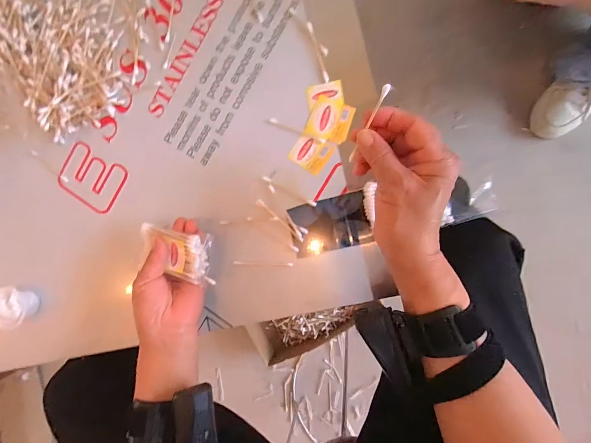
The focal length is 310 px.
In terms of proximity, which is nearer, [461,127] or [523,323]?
[523,323]

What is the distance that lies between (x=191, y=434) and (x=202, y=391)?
0.033 m

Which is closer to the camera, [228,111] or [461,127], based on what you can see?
[228,111]

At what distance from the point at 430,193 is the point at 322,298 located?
189 millimetres

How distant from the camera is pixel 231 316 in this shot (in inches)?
14.82

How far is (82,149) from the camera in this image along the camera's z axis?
0.416 metres

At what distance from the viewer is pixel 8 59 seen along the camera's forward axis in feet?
1.353

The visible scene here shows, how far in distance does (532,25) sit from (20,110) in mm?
949

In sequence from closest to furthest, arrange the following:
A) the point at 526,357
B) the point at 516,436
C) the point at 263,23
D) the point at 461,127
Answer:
1. the point at 516,436
2. the point at 526,357
3. the point at 263,23
4. the point at 461,127

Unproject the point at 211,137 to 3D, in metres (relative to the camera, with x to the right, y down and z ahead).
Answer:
(-0.104, -0.104, 0.390)

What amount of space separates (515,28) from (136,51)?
785 millimetres

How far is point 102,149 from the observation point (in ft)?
1.352

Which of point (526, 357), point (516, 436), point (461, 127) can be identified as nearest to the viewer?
point (516, 436)

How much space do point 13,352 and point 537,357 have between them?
2.186 feet

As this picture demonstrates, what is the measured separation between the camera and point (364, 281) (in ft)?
1.172

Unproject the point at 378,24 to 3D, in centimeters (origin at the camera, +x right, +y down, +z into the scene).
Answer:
(22.3, -53.1, 84.4)

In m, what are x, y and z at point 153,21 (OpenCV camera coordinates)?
(-0.181, -0.255, 0.400)

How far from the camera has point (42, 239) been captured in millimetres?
466

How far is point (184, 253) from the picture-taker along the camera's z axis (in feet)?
1.158

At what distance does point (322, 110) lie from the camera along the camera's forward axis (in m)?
0.364

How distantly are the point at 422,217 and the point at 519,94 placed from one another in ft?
2.385

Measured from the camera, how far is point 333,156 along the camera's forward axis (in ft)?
1.190

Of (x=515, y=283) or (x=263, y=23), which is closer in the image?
(x=515, y=283)
